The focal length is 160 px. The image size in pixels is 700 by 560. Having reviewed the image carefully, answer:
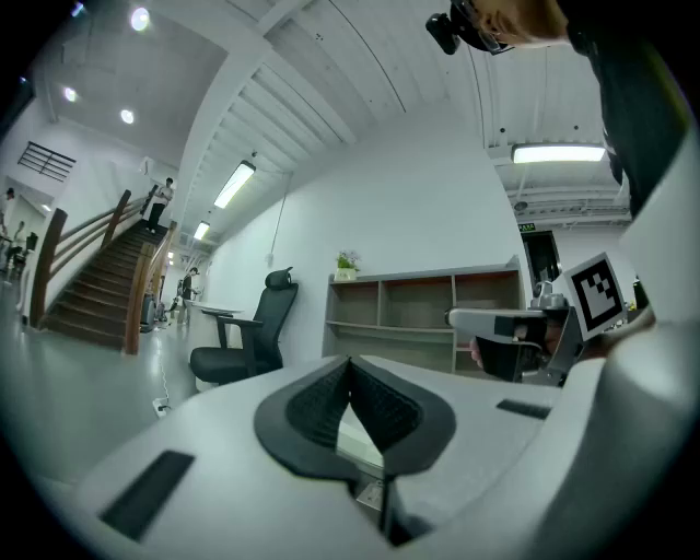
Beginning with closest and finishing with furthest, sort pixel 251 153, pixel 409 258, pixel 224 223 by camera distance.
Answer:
1. pixel 409 258
2. pixel 251 153
3. pixel 224 223

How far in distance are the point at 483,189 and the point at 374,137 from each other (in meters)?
1.19

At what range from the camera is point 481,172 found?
2.319ft

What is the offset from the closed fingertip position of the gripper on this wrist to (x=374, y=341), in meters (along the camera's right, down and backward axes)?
(0.122, 0.285, -0.712)

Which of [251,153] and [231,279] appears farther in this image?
[231,279]

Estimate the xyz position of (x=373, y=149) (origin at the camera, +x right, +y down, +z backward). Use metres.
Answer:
(0.215, -1.156, -1.264)

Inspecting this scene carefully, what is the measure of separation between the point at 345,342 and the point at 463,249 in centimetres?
80.0

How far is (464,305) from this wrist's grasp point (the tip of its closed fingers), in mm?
722

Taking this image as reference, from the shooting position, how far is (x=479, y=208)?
68.6 cm

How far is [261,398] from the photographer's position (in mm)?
54

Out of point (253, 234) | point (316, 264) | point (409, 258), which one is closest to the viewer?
point (409, 258)

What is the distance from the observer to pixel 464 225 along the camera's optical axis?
2.356 ft

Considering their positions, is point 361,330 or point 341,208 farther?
point 341,208

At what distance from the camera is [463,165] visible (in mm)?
781

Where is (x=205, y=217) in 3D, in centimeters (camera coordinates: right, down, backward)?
(-328.3, -136.7, -292.0)

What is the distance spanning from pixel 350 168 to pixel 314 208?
0.50 m

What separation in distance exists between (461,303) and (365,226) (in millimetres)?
732

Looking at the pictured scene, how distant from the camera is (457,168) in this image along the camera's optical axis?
79.8cm

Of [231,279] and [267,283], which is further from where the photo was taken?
[231,279]

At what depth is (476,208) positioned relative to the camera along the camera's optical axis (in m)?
0.70

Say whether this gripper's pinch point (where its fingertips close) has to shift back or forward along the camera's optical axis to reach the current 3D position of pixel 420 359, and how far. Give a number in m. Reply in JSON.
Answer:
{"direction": "forward", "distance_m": 0.565}

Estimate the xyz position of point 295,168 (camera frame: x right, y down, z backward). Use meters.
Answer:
(-0.766, -1.545, -2.046)

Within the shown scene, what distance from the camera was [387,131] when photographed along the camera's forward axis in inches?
48.72

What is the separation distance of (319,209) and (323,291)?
77.9cm

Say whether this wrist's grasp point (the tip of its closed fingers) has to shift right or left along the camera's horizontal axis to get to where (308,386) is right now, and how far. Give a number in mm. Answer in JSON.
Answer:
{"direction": "left", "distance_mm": 27}

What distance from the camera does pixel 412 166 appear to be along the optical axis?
38.77 inches

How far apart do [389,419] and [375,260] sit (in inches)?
36.25
